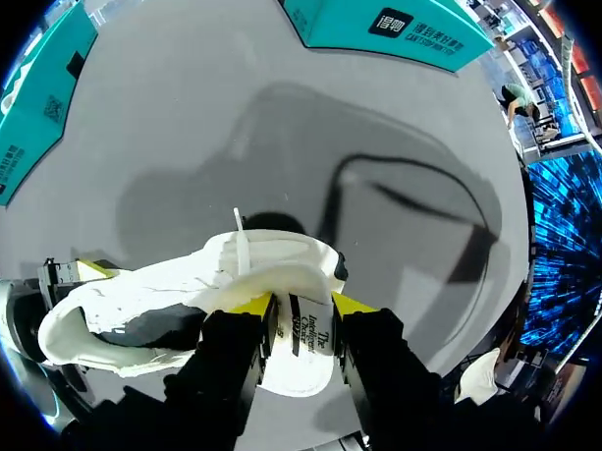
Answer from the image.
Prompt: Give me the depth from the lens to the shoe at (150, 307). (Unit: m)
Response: 0.150 m

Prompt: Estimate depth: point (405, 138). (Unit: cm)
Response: 23.3 cm

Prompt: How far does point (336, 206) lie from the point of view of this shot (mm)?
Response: 212 mm

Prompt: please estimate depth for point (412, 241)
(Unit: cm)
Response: 23.3 cm

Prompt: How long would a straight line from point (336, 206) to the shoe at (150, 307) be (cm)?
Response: 21.4 cm

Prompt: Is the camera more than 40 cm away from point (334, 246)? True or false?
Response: false

